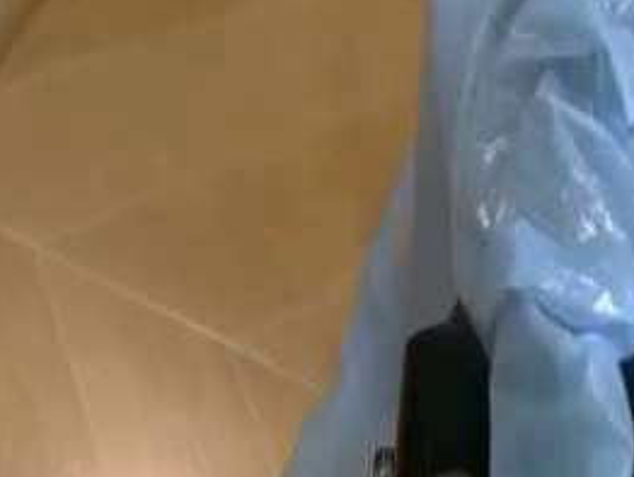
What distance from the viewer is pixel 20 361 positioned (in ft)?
2.512

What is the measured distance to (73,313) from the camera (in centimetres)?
78.7

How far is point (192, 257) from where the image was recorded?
82.1 centimetres

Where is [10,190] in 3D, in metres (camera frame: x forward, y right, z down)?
(0.820, -0.287, -0.033)

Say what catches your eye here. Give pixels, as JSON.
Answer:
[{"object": "blue bag", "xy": [565, 88]}]

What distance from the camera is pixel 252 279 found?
82.2 centimetres

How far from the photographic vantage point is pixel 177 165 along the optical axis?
852mm

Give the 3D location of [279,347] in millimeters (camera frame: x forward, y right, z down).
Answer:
(803, -33, 83)

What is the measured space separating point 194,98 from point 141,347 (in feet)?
0.710

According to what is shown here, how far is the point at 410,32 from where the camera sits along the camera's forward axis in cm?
94.0

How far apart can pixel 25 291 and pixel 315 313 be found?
271 mm

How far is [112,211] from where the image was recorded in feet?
2.712

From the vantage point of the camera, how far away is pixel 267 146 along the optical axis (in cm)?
87.5
